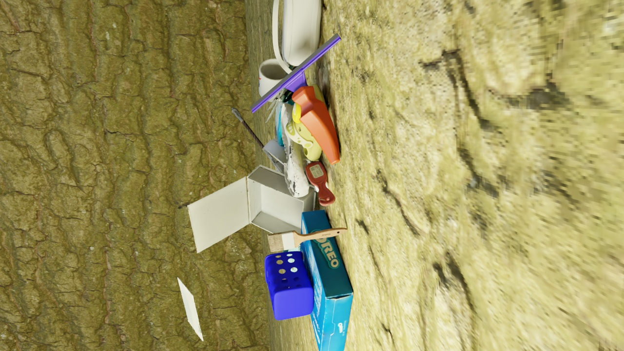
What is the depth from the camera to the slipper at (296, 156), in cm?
104.8
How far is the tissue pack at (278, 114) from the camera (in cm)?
121.2
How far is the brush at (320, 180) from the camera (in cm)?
91.8
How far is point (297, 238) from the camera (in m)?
0.802
